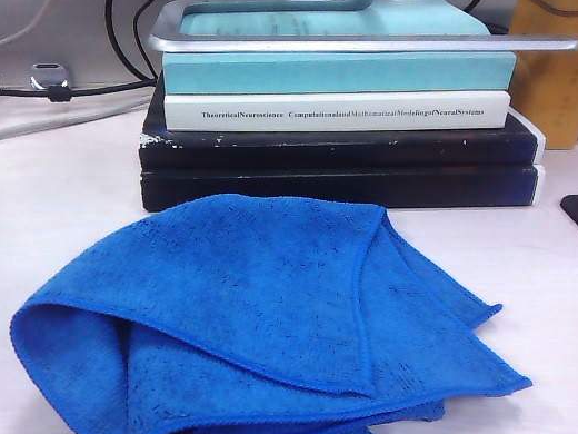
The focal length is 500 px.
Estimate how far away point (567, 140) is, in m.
0.46
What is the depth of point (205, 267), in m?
0.26
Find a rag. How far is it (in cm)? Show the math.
Position in the image: (259, 343)
Edge pixels: (21, 363), (506, 363)
Span in pixels = 506 - 21 = 485 px
True span ≈ 21.8 cm
Depth = focal length × true span / span in pixels = 500 × 21.8 / 485 = 22.5 cm
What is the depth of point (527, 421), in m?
0.23
